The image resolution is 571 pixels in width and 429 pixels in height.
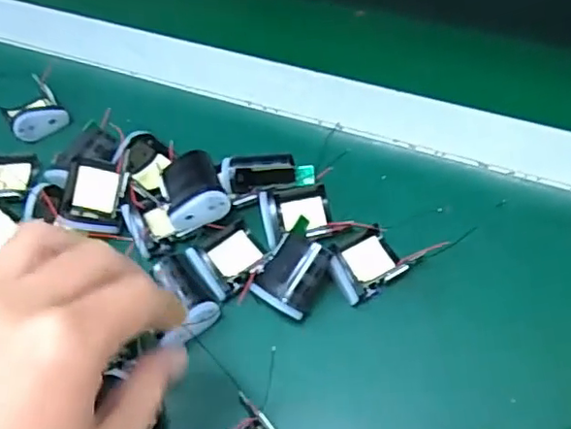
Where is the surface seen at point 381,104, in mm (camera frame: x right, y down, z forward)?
(68, -78, 412)

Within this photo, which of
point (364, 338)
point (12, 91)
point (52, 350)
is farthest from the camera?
point (12, 91)

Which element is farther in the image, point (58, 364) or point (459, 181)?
point (459, 181)

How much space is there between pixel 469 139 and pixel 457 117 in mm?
22

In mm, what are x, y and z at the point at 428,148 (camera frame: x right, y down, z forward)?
(95, -44, 386)

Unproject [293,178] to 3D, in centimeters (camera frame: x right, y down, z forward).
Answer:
(0.5, -2.3, 37.9)

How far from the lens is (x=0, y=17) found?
517 millimetres

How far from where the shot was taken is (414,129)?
0.395 metres

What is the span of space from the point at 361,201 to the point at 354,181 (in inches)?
0.59

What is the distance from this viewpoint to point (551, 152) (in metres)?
0.374

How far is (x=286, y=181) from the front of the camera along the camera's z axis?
378 mm

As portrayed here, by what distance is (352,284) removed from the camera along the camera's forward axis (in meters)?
0.324

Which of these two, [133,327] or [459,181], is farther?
[459,181]

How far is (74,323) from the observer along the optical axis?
170 mm

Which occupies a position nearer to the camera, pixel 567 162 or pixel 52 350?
pixel 52 350

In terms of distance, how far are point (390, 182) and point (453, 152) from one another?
49mm

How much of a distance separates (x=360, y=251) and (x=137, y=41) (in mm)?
249

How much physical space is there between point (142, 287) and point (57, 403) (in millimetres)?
44

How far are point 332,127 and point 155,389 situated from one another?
24.0 centimetres

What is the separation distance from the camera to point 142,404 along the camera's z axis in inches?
8.02

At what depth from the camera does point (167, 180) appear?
36.5cm

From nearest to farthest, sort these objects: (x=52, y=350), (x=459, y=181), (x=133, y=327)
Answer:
(x=52, y=350)
(x=133, y=327)
(x=459, y=181)

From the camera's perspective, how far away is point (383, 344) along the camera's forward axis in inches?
13.04
